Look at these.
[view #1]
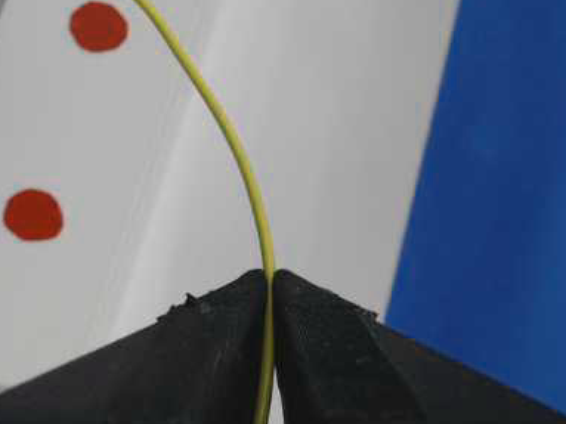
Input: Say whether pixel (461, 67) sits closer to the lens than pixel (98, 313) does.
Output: No
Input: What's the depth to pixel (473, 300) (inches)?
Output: Approximately 12.4 inches
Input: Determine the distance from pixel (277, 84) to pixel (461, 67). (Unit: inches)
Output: Approximately 2.7 inches
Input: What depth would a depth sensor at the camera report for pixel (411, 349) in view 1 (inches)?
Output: Approximately 4.1 inches
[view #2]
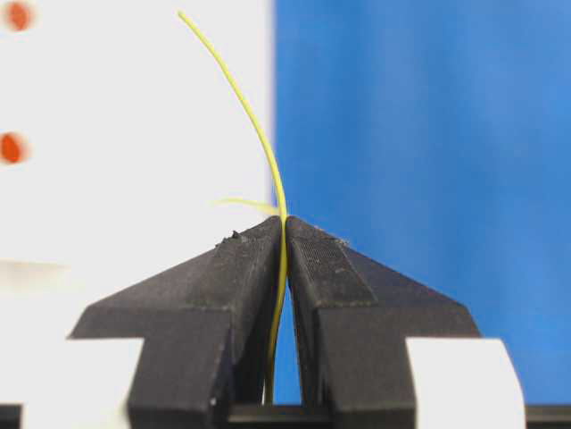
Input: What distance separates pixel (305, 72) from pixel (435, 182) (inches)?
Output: Approximately 3.4 inches
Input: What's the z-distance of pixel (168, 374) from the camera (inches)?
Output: Approximately 2.6 inches
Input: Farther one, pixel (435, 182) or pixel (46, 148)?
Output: Pixel (435, 182)
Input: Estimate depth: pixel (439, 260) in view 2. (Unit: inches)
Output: Approximately 11.3 inches
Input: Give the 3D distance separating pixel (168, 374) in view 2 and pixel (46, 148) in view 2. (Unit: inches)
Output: Approximately 8.0 inches
